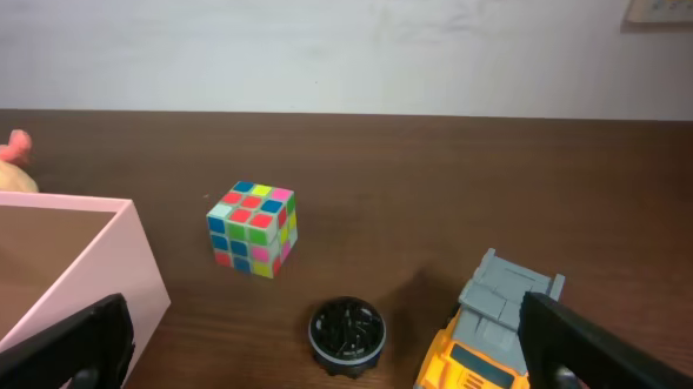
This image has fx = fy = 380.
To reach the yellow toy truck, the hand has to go right.
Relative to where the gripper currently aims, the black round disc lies 20 mm right and 129 mm down.
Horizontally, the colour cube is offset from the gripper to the left.
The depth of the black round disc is 254 mm.
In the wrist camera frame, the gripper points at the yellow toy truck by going down.
